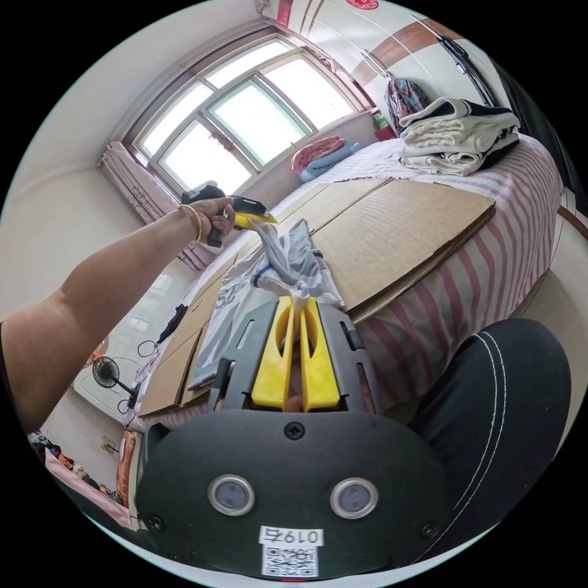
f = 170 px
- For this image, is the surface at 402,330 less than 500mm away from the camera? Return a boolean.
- True
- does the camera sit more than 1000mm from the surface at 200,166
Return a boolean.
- True
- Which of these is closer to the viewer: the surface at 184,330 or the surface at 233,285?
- The surface at 233,285
